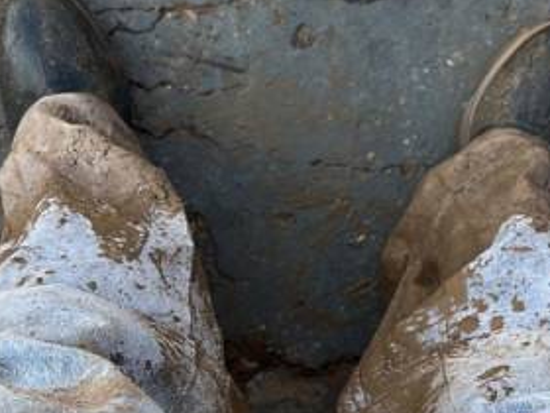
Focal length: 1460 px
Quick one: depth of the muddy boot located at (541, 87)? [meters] 1.229 m
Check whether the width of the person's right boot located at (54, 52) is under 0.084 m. nope
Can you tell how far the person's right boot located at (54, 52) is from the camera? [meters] 1.226 m
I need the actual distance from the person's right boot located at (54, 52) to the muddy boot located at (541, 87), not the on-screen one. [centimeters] 41.0 cm
